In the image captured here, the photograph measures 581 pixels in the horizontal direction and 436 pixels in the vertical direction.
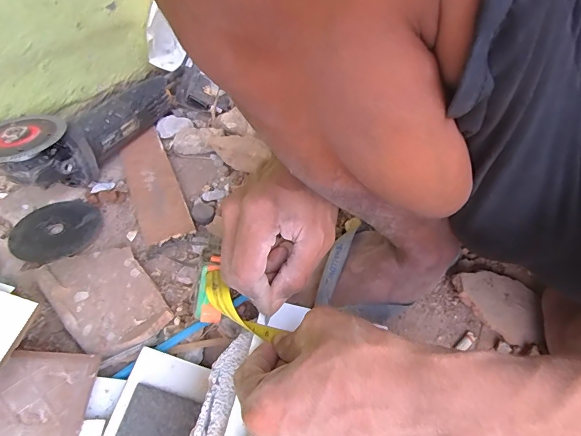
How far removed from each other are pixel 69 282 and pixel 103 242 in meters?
0.07

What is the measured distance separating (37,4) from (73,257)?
0.29m

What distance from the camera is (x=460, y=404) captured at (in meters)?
0.17

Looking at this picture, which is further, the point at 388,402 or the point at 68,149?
the point at 68,149

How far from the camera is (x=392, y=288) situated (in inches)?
15.13

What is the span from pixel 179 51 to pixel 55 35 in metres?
0.20

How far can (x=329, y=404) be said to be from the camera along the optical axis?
0.18 m

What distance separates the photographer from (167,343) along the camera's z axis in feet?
1.21

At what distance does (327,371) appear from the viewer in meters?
0.19

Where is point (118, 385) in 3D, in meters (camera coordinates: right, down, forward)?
(-0.150, 0.146, 0.336)

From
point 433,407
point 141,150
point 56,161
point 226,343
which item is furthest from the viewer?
point 141,150

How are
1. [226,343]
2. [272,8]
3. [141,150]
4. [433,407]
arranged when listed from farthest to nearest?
[141,150] > [226,343] > [433,407] > [272,8]

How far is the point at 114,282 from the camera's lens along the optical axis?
1.317 ft

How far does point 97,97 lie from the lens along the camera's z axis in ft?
1.87

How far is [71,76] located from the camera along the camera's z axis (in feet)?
1.71

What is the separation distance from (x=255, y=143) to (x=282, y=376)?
41.0 cm

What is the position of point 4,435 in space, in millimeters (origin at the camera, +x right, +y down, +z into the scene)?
(-205, 156, 277)

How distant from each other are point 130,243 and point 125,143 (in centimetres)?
16.6

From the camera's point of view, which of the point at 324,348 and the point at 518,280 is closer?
the point at 324,348

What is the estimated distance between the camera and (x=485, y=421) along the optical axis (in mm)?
162

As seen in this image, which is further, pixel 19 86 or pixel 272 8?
pixel 19 86

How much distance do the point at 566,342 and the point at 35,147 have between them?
1.802 feet

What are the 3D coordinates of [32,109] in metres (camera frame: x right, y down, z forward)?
(-0.330, -0.139, 0.493)
